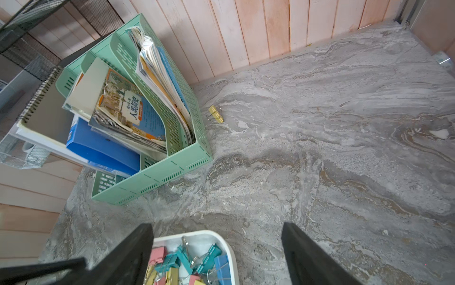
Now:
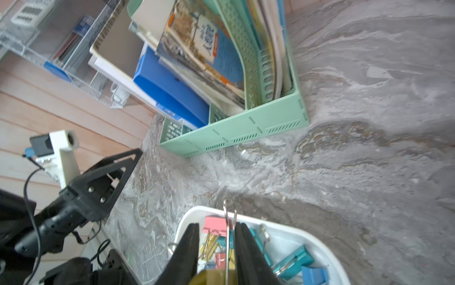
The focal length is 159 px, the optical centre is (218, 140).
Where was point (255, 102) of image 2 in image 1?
[176, 148]
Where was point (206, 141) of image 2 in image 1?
[140, 185]
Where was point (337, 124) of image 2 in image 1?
[227, 157]
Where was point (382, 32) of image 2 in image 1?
[243, 101]
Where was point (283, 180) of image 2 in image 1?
[201, 202]
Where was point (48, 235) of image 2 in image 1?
moved
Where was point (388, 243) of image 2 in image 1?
[254, 222]
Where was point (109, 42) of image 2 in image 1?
[38, 115]
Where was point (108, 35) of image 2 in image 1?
[36, 110]
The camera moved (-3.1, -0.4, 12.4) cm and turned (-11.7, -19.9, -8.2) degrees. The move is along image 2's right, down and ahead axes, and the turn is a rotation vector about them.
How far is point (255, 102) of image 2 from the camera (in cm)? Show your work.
Match in image 1: (176, 148)
Lens distortion: small
Corrected for the turn = (176, 148) rotated by (11.7, 19.9, 8.2) degrees = (234, 113)
Shift in x = 234 - 255 = -21 px
Pixels from centre = 234 - 218 = 16 px
Depth = (focal length * move right - pixels from centre * move ahead) / shift = (159 * (-3.1) - 16 * 12.4) / (-21) = (-492.9 - 198.4) / (-21) = -691.3 / (-21) = 32.9 cm
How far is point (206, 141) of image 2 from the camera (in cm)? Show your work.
Match in image 1: (140, 185)
Lens distortion: small
Corrected for the turn = (140, 185) rotated by (11.7, 19.9, 8.2) degrees = (199, 142)
Shift in x = 199 - 206 = -7 px, too small to triangulate
Depth by eye ~ 36.5 cm
